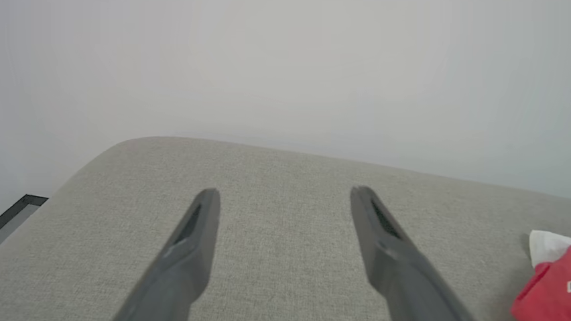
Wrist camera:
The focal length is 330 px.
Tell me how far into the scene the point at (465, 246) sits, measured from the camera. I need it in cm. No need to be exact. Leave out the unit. 34
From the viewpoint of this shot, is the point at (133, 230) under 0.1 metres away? Nope
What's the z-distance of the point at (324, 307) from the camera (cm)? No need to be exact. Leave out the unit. 27
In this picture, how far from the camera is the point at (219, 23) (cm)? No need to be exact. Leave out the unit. 54
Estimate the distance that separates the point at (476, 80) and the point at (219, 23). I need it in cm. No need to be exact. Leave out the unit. 45
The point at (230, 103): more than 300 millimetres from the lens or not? Yep
